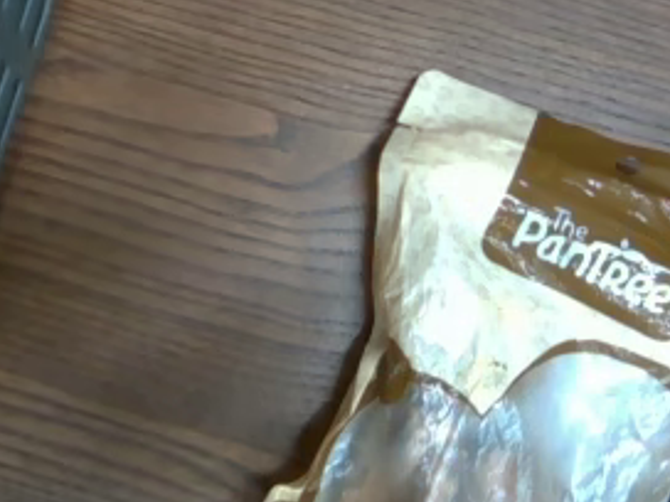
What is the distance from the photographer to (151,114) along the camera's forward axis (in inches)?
11.87

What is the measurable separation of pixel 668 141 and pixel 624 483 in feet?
0.42

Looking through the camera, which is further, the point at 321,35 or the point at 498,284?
the point at 321,35

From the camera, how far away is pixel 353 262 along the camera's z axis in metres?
0.31

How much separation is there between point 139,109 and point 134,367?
0.10 metres

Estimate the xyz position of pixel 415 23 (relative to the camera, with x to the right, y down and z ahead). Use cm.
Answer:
(2.9, -8.7, 31.2)

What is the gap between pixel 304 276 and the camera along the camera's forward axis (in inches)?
12.03

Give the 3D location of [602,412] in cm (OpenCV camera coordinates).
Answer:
(9.0, 5.5, 28.7)

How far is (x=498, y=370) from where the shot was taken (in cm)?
27.9

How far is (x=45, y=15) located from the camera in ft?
0.94

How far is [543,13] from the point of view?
1.038 ft

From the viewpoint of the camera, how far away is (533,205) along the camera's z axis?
290 millimetres

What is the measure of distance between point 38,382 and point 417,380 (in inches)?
5.60

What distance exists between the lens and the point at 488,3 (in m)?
0.32

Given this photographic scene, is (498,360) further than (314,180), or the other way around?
(314,180)

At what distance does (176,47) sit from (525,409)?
0.18m

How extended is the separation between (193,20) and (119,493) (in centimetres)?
18.4

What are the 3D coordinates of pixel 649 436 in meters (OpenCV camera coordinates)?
(0.106, 0.064, 0.289)

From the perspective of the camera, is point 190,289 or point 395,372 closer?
point 395,372

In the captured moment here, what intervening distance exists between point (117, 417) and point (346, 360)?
0.09 m

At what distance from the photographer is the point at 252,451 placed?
0.30m
